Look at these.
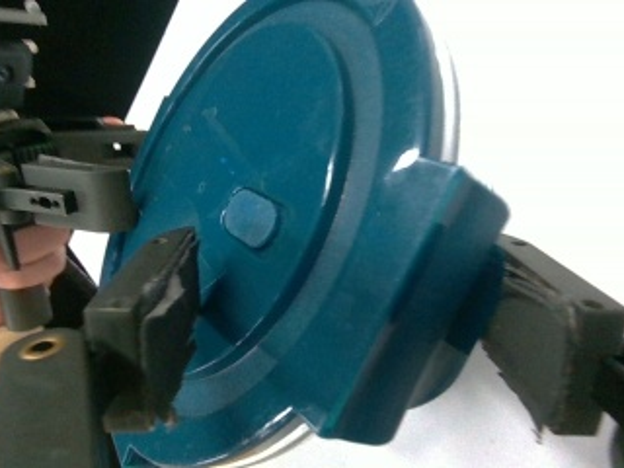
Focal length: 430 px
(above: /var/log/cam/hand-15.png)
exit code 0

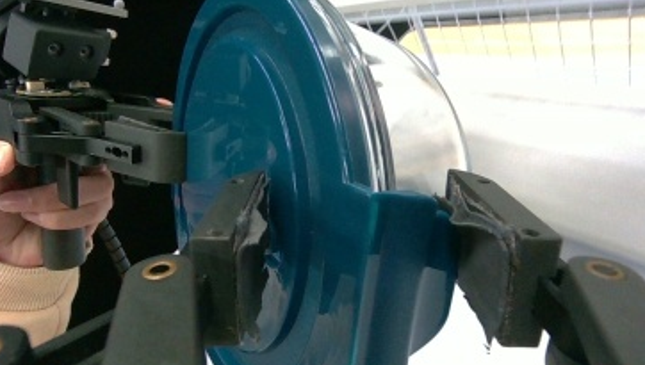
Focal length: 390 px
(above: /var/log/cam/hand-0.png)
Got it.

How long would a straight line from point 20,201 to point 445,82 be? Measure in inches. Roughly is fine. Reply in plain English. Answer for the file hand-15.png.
About 6 inches, straight-line.
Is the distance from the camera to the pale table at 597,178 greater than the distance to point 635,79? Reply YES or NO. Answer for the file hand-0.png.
NO
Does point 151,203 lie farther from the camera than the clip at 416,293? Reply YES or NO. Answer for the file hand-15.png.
YES
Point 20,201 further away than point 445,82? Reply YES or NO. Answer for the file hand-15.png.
YES
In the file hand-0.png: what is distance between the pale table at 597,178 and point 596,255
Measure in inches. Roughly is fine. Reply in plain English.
About 3 inches apart.
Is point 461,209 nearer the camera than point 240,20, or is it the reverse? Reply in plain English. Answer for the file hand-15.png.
Point 461,209, it seems.
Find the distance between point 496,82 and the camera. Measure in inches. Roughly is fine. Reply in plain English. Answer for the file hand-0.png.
Depth: 17 inches.
